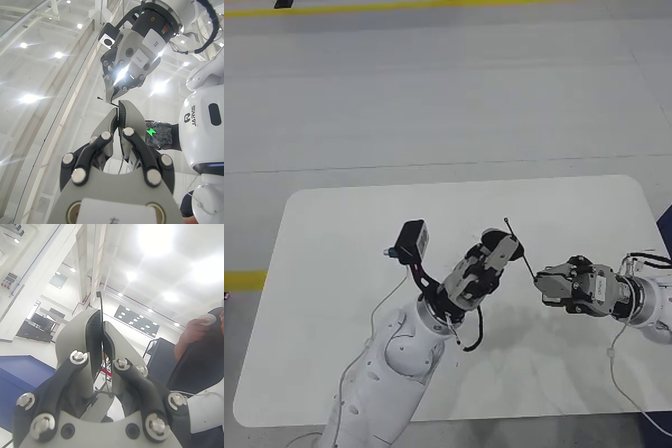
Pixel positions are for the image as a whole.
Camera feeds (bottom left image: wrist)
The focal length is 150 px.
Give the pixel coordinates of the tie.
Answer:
(101,306)

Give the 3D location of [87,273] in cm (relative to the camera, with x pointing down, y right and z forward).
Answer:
(-381.7, -146.8, 901.7)

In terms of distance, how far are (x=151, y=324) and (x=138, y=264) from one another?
3744 millimetres

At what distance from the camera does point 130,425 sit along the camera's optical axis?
0.068 meters

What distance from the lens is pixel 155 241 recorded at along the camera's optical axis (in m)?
6.621

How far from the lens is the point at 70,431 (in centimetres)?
6.5

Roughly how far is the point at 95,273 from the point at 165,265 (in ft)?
12.199

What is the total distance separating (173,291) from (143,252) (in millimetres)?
2669

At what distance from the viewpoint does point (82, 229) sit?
6085 mm

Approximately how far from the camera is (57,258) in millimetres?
5092

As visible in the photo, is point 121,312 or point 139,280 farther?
point 121,312

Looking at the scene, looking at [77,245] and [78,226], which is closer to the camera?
[78,226]

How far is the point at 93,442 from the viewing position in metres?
0.062

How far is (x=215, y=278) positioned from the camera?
7.001 meters

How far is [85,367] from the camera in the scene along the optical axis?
0.319 ft

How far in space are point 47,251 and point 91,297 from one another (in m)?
5.742

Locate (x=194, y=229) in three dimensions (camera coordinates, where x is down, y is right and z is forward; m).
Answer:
(-4.276, 3.363, 5.874)
